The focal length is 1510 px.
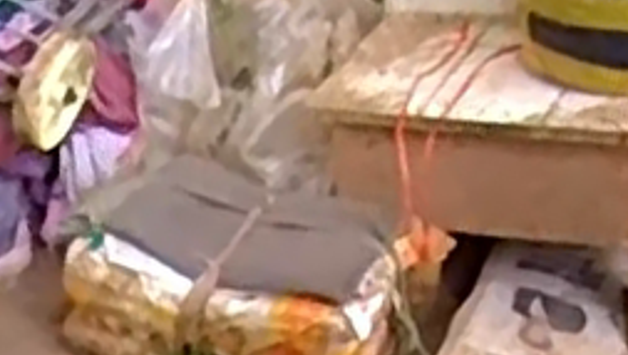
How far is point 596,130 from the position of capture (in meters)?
1.660

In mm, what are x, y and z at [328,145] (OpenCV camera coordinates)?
(17, -38, 1800)

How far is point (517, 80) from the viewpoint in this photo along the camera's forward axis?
177.8cm

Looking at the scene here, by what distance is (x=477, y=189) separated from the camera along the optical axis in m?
1.727

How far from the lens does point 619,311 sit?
1.832 metres

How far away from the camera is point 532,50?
71.00 inches

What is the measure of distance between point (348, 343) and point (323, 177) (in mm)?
299

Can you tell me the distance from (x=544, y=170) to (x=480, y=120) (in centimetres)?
9.4

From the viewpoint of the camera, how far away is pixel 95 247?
1636 mm

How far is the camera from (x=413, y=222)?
5.629 ft

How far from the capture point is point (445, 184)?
172.7 centimetres

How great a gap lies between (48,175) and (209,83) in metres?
0.242

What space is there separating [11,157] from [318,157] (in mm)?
380

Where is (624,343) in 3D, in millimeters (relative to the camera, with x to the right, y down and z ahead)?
(366, 197, 1803)

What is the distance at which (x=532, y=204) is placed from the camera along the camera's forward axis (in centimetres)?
173.5

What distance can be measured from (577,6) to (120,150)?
0.629 metres

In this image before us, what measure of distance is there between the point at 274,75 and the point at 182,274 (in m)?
0.353

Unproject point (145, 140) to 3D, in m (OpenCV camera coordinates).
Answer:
(-0.224, -0.049, 1.996)
